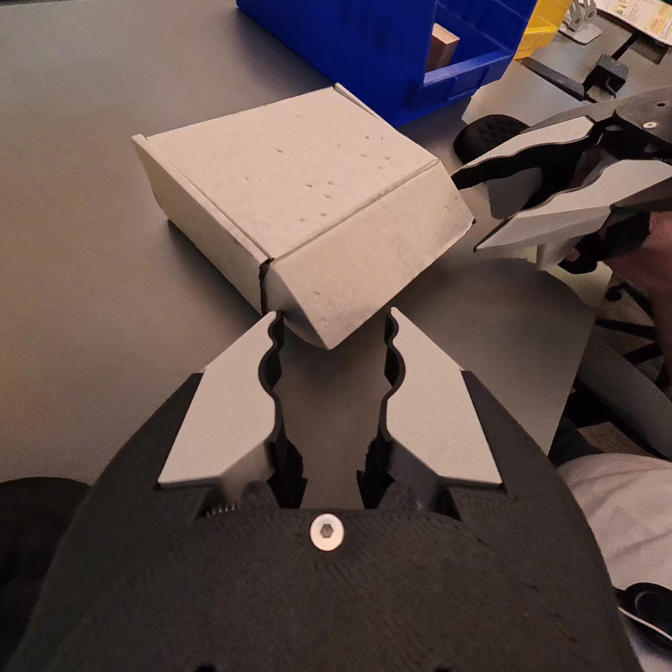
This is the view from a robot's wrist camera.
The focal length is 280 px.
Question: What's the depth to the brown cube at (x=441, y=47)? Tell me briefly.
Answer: Estimated at 33.9 centimetres.

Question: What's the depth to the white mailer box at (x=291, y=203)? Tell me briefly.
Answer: Estimated at 14.9 centimetres.

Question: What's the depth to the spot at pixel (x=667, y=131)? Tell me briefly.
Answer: Estimated at 16.0 centimetres.

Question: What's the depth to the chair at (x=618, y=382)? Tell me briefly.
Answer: Estimated at 37.0 centimetres.

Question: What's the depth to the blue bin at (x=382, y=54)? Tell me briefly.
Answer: Estimated at 26.1 centimetres.

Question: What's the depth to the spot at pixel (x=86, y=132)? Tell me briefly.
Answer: Estimated at 21.2 centimetres.

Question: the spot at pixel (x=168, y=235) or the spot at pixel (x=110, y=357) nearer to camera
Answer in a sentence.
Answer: The nearer one is the spot at pixel (x=110, y=357).

